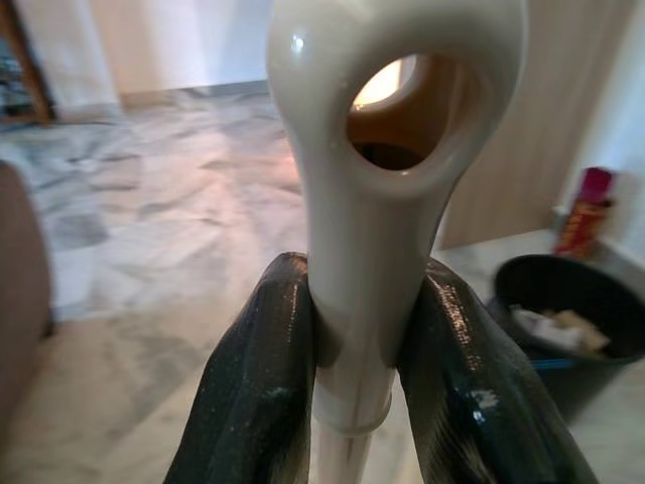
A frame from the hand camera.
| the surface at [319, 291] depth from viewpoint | 7 centimeters |
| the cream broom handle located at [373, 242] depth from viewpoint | 6 centimeters |
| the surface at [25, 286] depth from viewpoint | 88 centimeters |
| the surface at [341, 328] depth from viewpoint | 8 centimeters |
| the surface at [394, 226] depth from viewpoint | 6 centimeters |
